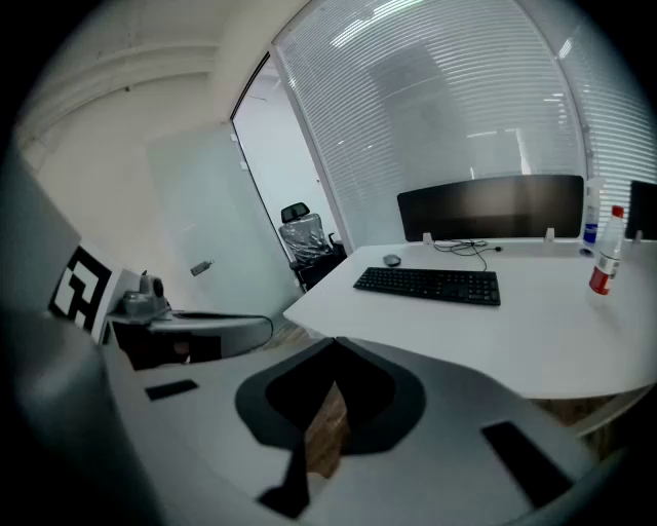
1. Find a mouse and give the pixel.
(x=390, y=261)
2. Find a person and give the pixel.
This image doesn't seem to have a person in it.
